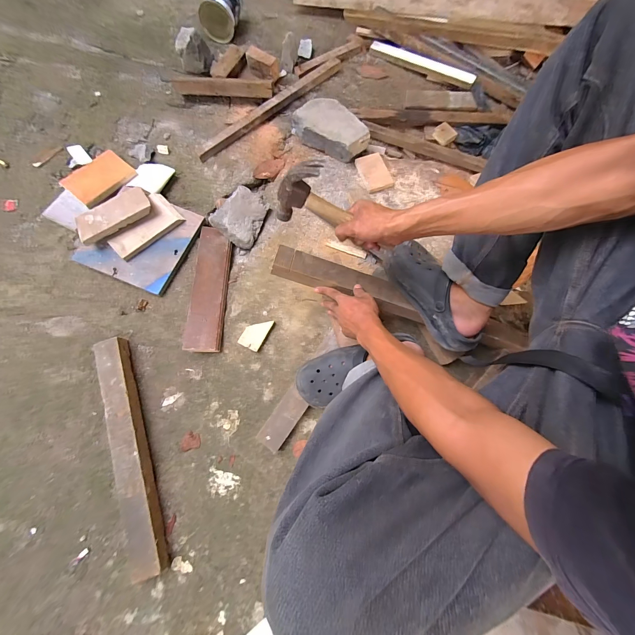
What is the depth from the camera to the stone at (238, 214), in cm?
78.1
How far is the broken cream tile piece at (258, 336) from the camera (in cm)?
71.7
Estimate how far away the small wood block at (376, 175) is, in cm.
84.7
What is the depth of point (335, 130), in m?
0.802
